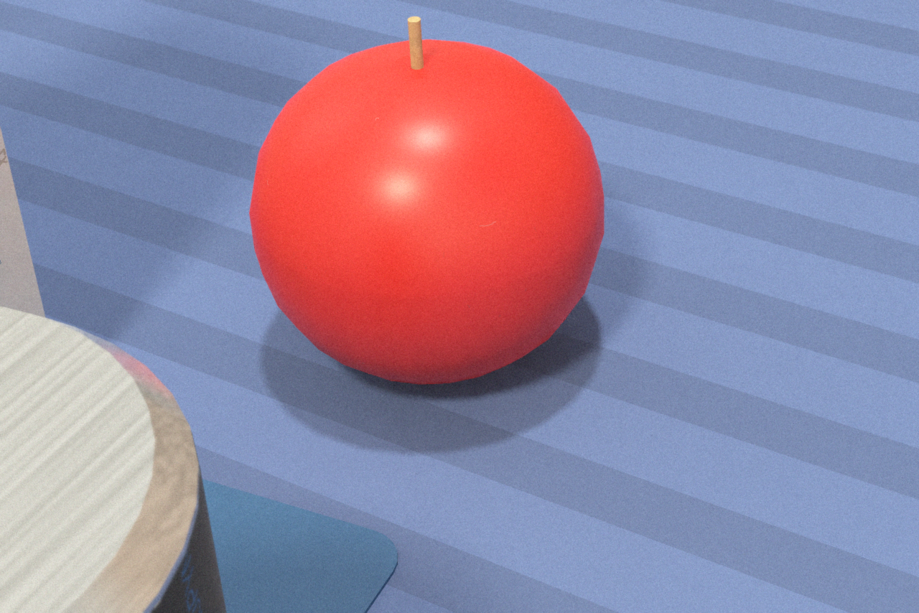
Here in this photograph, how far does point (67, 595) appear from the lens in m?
0.163

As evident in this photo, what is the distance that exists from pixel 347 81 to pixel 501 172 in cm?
3.8

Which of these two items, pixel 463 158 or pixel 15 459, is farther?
pixel 463 158

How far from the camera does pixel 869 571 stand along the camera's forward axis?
0.314 meters

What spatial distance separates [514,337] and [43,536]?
0.177 meters

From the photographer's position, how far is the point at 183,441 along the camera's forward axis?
0.608 feet

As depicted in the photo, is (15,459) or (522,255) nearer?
(15,459)

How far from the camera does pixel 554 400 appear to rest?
358 mm

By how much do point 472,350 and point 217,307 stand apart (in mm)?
79

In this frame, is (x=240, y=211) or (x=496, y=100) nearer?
(x=496, y=100)

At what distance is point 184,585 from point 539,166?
16.9 centimetres

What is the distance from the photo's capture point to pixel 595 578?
316mm

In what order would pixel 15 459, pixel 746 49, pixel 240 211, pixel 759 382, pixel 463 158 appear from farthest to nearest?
pixel 746 49, pixel 240 211, pixel 759 382, pixel 463 158, pixel 15 459

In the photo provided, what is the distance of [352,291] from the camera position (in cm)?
32.7

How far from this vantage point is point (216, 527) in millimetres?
331

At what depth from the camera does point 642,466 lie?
34.0cm

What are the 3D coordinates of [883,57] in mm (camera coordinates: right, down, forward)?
(115, -68, 470)

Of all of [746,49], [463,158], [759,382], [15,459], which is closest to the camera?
[15,459]

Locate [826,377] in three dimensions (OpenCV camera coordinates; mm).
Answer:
(77, 15, 360)

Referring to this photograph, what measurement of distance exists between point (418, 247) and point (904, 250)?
0.433 feet

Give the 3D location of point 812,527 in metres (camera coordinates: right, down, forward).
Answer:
(0.066, 0.041, 0.324)

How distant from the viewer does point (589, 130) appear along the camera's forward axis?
446 millimetres

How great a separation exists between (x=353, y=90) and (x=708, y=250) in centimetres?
10.6
